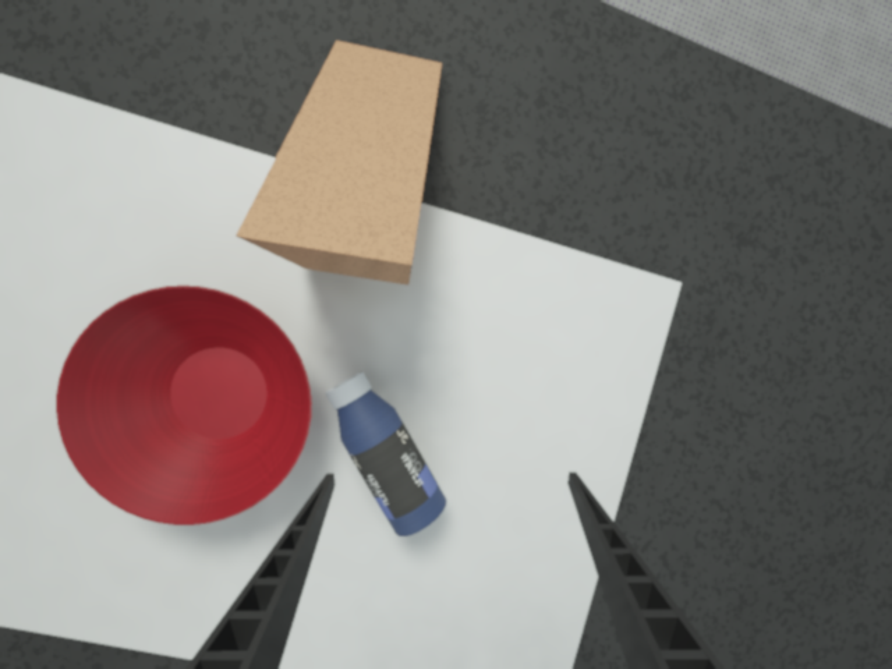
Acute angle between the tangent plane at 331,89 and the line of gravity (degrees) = 53
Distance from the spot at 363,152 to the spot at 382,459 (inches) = 8
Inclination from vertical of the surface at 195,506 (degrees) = 40
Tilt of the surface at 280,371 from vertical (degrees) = 43
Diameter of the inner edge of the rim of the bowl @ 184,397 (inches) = 6
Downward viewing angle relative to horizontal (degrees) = 84
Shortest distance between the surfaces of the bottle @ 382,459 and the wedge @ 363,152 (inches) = 3
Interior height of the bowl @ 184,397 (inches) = 2
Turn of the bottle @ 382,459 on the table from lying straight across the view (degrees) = 61
